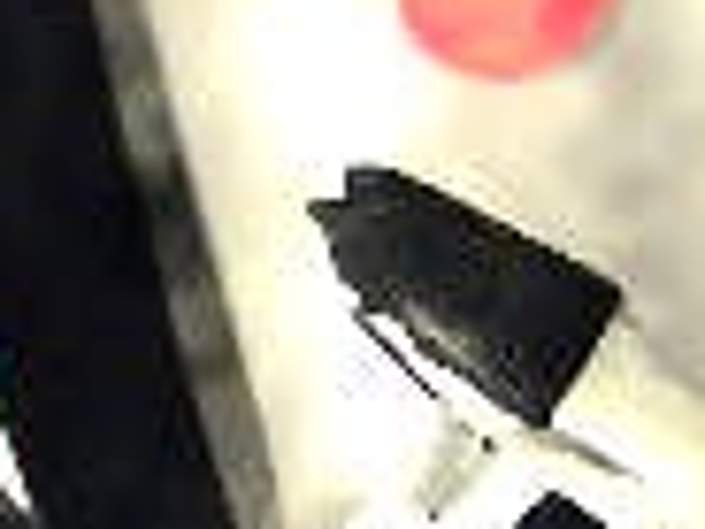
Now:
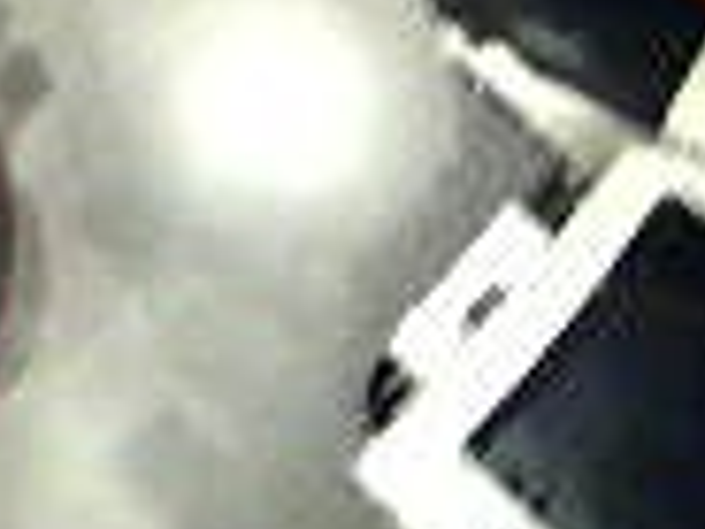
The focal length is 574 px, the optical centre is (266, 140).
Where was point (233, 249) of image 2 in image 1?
out of view
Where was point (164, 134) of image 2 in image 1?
out of view
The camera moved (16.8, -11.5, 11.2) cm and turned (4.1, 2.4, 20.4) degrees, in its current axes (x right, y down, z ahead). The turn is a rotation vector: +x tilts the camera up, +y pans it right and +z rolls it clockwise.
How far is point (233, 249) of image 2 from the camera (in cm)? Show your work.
Match in image 1: out of view, so can't triangulate
Estimated depth ≈ 10.6 cm
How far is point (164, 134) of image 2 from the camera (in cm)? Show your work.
Match in image 1: out of view, so can't triangulate
Estimated depth ≈ 10.9 cm
